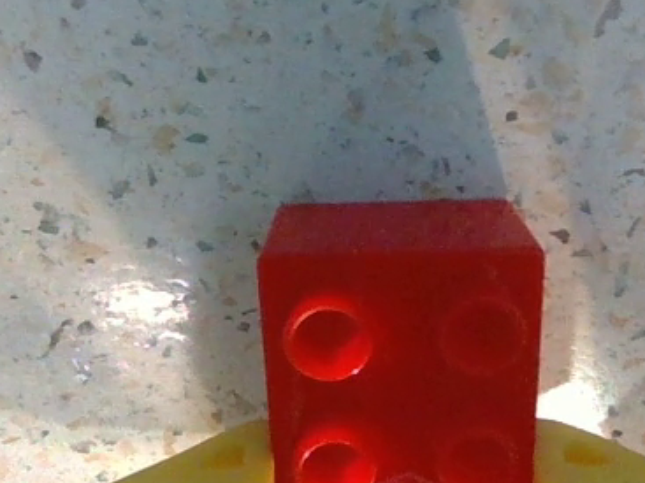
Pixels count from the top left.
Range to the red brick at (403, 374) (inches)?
3.0 inches.
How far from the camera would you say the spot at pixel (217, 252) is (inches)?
3.7 inches.
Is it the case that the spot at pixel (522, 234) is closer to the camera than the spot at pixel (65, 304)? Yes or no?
Yes.
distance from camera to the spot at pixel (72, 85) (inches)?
3.5 inches.
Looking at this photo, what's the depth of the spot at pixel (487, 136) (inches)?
3.5 inches.
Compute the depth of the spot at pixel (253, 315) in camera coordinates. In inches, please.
3.9 inches.
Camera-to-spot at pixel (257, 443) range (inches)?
3.4 inches.
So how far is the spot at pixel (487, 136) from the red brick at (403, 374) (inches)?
1.3 inches.
